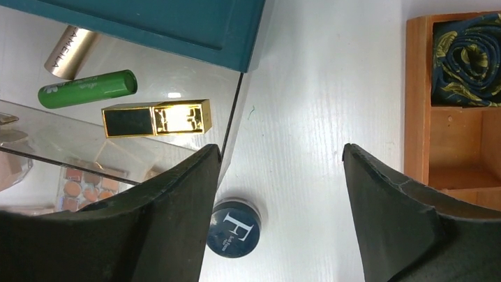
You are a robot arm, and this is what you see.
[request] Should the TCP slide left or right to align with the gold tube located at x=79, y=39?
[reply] Left.
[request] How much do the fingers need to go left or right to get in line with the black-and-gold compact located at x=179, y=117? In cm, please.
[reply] Left by 7.4 cm.
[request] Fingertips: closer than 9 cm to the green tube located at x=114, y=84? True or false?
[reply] False.
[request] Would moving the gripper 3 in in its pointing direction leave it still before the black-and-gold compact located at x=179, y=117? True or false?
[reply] False.
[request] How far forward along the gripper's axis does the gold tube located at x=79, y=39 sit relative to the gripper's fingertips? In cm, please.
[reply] About 9.5 cm.
